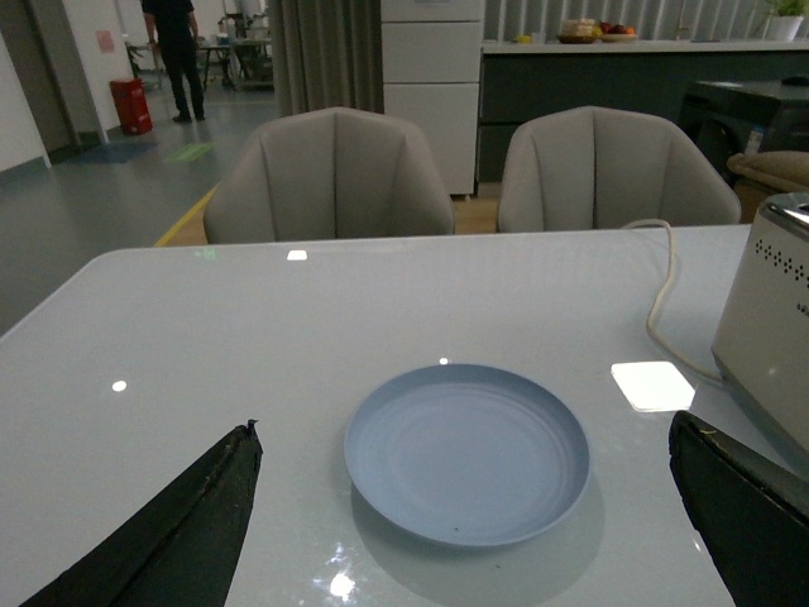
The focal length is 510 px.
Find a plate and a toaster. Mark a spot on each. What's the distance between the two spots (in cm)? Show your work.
Plate: at (464, 454), depth ≈ 42.5 cm
Toaster: at (760, 348), depth ≈ 44.0 cm
Gap across the image ≈ 27.7 cm
Depth gap = 44.0 - 42.5 = 1.5 cm
Total distance = √(gap across the image² + depth gap²) = √(27.7² + 1.5²) = 27.7 cm
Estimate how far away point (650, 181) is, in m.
1.008
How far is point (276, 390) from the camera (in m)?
0.509
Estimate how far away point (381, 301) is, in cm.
66.7
